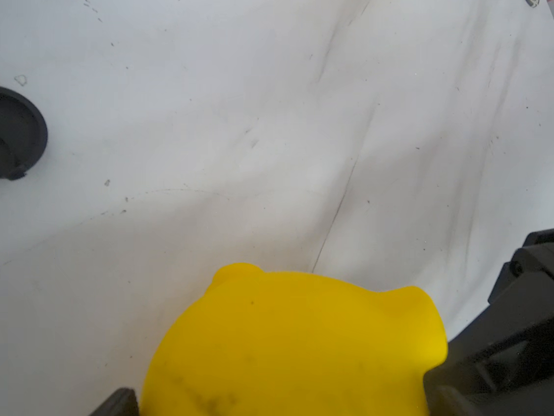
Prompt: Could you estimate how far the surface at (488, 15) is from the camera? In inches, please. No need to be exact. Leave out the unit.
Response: 14

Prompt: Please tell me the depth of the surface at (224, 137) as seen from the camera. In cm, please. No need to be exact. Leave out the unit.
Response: 19

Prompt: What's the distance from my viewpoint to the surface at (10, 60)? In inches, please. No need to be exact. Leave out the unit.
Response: 6

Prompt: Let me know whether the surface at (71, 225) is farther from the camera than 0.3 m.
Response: no

